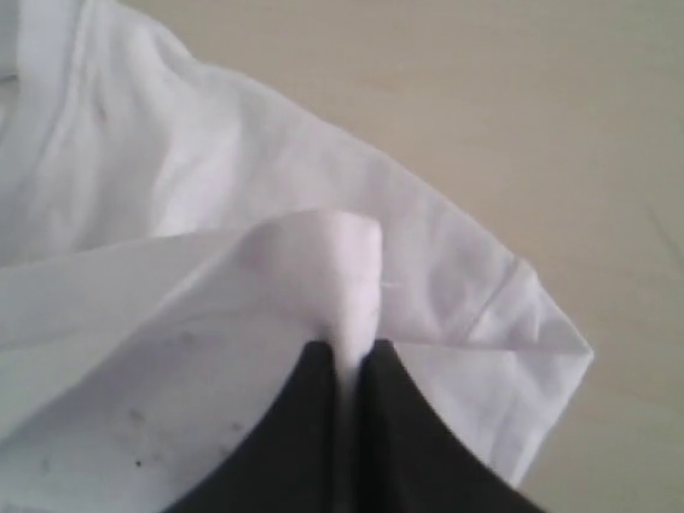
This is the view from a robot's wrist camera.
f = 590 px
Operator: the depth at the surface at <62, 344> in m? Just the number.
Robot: 0.169
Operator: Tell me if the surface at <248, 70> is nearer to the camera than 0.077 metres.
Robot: no
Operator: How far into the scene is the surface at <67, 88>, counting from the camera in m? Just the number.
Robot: 0.180
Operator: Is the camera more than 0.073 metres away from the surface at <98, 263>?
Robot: yes
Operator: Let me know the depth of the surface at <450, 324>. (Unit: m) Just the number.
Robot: 0.168
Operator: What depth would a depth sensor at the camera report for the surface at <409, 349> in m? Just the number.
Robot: 0.169
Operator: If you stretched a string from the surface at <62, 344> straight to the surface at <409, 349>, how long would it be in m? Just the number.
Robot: 0.096
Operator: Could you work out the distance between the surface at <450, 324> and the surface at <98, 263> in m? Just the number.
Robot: 0.100
